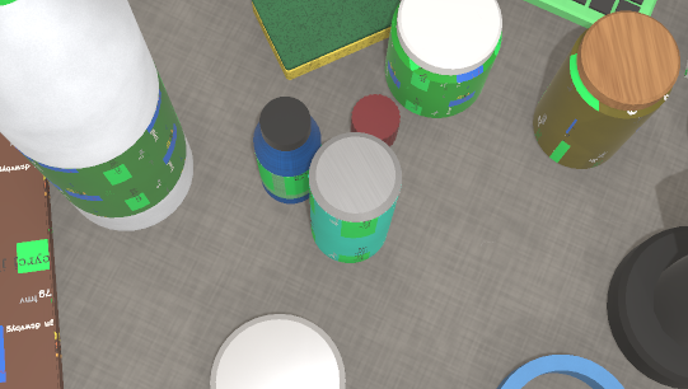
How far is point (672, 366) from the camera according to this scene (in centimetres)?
64.2

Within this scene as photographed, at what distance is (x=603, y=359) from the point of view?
67.7 cm

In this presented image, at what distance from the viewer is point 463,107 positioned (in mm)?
703

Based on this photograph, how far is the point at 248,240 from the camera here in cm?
69.2

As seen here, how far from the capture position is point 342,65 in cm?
72.6

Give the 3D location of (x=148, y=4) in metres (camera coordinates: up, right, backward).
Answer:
(0.138, -0.142, -0.734)

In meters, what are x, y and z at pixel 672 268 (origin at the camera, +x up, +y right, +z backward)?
(-0.048, 0.209, -0.635)

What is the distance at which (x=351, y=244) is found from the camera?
0.62 m

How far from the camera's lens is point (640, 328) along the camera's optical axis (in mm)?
647

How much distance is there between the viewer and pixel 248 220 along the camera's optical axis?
0.70 meters

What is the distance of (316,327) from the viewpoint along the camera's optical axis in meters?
0.65
